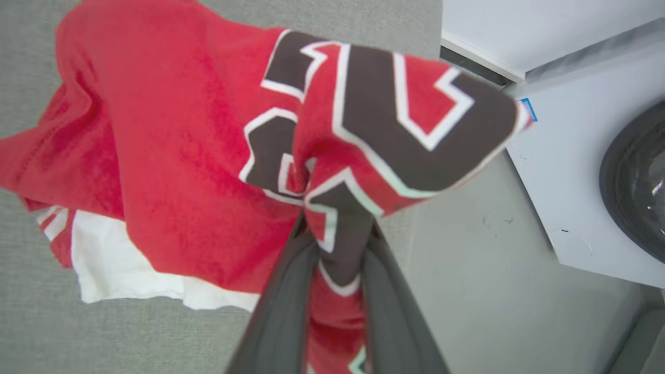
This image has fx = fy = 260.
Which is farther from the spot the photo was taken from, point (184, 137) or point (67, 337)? point (67, 337)
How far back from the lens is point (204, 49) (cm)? about 10.0 centimetres
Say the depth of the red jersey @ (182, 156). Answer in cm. about 10.2 centimetres
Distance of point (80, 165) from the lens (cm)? about 11.8 centimetres
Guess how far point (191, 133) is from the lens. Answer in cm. about 10.2 centimetres
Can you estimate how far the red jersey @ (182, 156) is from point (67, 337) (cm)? about 15.0 centimetres
